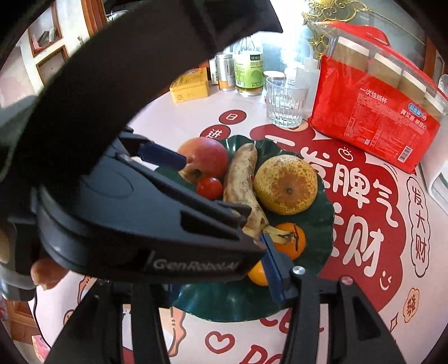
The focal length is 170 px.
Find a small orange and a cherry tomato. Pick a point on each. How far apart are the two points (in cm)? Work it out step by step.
Small orange: at (293, 249), depth ≈ 14.6 cm
Cherry tomato: at (209, 187), depth ≈ 18.7 cm
Offset in the image plane ≈ 10.0 cm
Depth offset = 18.7 - 14.6 = 4.1 cm
Distance = √(offset in the image plane² + depth offset²) = √(10.0² + 4.1²) = 10.8 cm
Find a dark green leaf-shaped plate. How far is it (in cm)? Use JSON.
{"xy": [240, 300], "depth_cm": 13.9}
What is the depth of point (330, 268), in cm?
15.6
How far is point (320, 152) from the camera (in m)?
0.26
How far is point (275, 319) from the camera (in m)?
0.14
